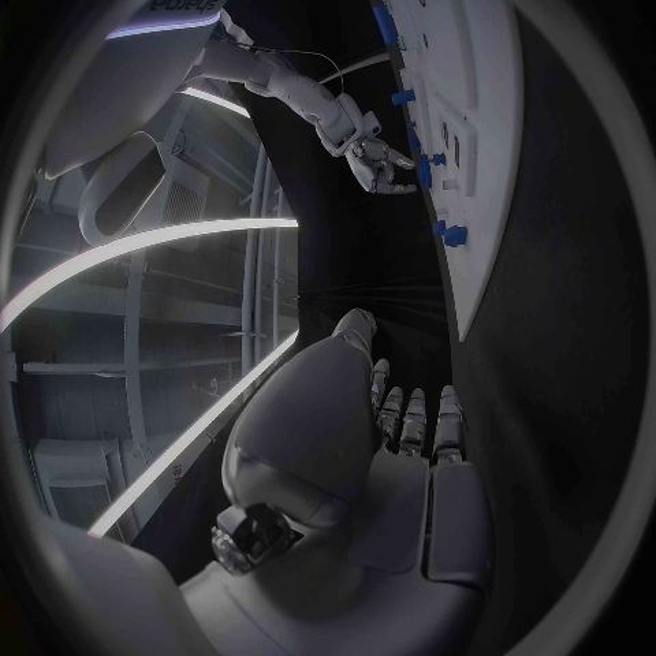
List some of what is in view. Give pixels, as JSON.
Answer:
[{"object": "task board", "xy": [480, 152]}]

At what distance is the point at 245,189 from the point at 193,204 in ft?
3.26

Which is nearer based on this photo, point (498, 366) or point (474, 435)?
point (498, 366)

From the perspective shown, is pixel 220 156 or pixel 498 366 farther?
pixel 220 156

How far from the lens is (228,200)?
2415mm

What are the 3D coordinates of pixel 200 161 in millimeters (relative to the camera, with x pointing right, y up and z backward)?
(-1867, 1912, -1880)

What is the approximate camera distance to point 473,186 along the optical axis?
91 mm

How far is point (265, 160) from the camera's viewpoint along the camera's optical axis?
97.15 inches

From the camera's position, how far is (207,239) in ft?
6.54

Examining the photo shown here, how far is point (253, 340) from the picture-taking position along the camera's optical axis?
2.33 metres

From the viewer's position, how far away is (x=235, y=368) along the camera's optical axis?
2419mm

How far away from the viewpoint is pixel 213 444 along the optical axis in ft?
2.54

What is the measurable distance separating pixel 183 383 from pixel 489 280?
2.57m

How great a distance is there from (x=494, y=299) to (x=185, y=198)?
2.95 metres

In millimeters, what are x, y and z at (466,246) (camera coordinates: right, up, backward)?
(118, 57, -133)

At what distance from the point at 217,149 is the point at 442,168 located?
11.196ft

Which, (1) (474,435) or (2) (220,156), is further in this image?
(2) (220,156)

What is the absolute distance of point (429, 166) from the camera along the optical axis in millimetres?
226
